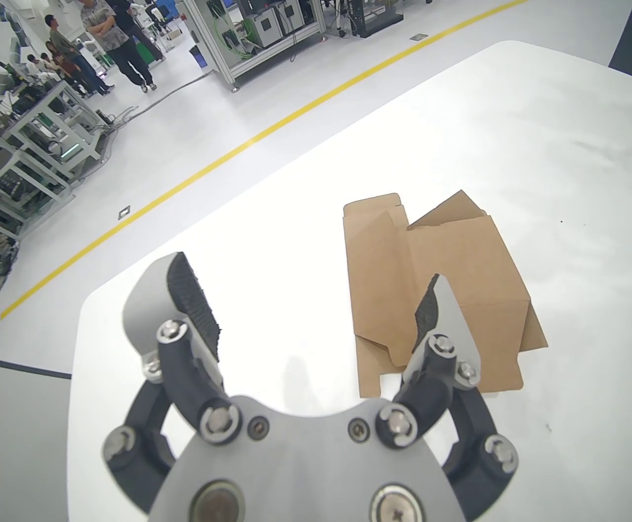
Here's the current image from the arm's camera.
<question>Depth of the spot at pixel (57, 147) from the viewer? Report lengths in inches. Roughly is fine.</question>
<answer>103 in</answer>
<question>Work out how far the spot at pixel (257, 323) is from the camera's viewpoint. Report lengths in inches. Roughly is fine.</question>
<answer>12 in</answer>
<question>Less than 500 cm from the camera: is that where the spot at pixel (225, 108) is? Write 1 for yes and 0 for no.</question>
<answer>1</answer>
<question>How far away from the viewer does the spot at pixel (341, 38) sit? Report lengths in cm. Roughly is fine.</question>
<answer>230 cm</answer>
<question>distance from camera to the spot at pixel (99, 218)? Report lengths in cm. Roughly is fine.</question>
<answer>211 cm</answer>
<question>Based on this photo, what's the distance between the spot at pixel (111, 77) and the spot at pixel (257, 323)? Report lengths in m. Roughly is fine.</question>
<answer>7.81 m</answer>
